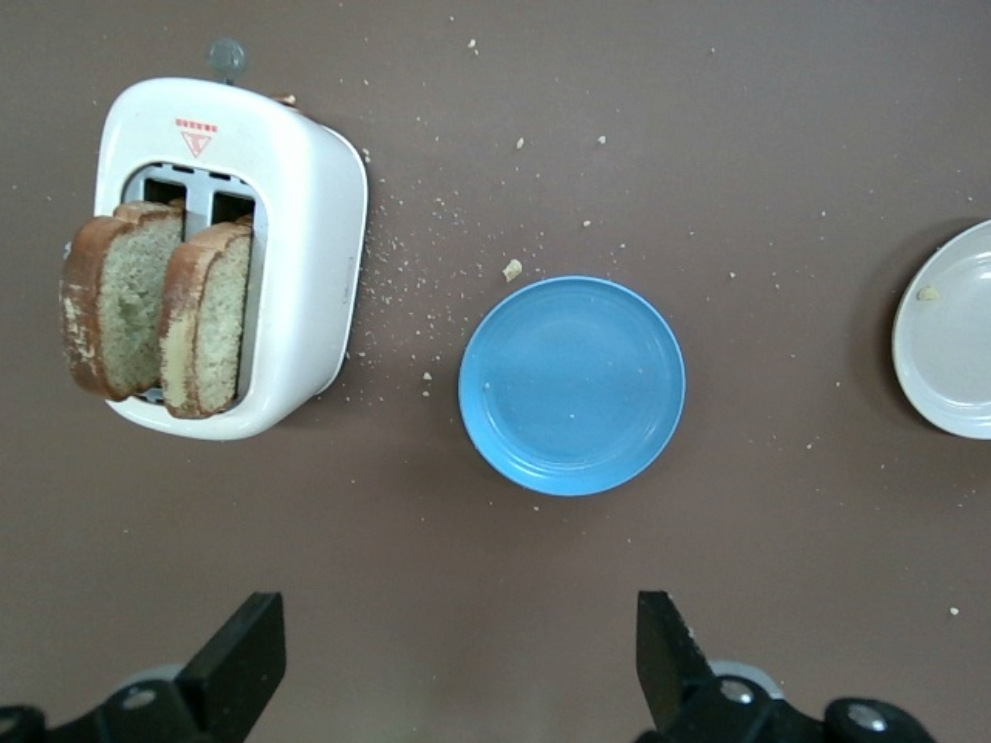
Prompt: So in this frame, is the blue plate at (573,370) off to the right or the left of the gripper?
Response: Right.

Prompt: Moving the slice toward the blue plate at (573,370): is that a move to the left or to the right in this view?
Response: Right.

Prompt: If the gripper moves 550 millimetres straight forward, do its fingertips overshoot the position level with the blue plate at (573,370)? Yes or no?
Response: Yes.

Prompt: Imagine the robot picked up the slice and placed it at the blue plate at (573,370). Would it have moved the object closer to the camera or farther from the camera?
Response: Farther.

